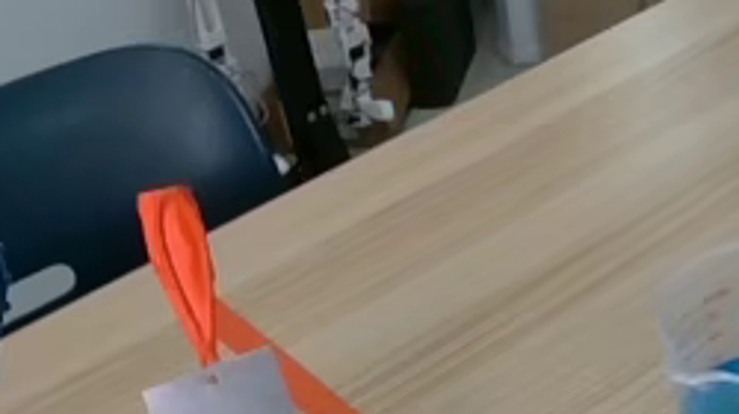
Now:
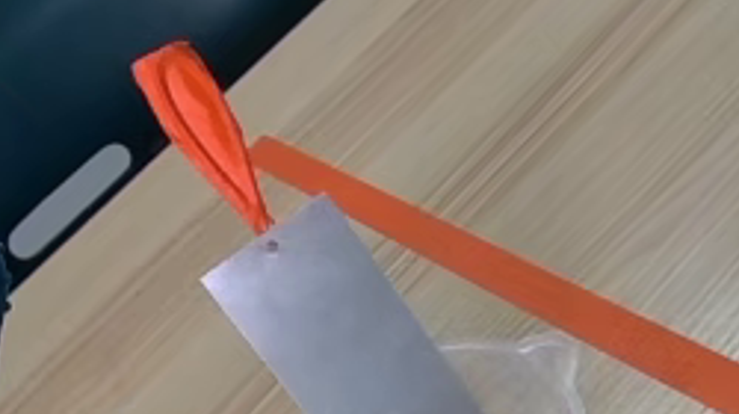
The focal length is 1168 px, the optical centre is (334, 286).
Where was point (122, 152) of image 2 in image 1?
[69, 274]
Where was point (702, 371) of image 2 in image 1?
out of view
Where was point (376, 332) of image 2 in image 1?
out of view
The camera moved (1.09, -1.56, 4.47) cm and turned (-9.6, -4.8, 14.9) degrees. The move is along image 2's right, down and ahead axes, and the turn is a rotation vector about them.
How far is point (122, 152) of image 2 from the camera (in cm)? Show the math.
Match in image 1: (69, 274)
Lens distortion: small
Without the rotation = (69, 274) rotated by (9.6, 4.8, -14.9) degrees = (147, 136)
Shift in x = 147 − 122 = 25 px
Pixels from centre = 147 − 334 = -187 px
Depth = (focal length × move right − pixels from centre × move ahead) / shift = (1168 × 1.09 − (-187) × 4.47) / 25 = (1273.12 − (-835.89)) / 25 = 2109.01 / 25 = 84.4 cm
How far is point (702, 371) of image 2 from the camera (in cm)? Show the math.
Match in image 1: out of view, so can't triangulate
Depth by eye ≈ 40.5 cm
